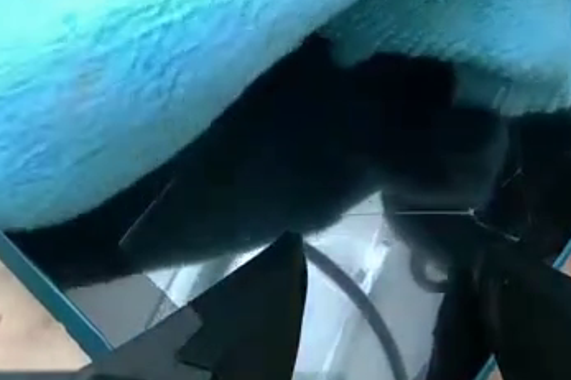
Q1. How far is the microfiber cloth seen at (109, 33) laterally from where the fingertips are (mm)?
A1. 48 to the left

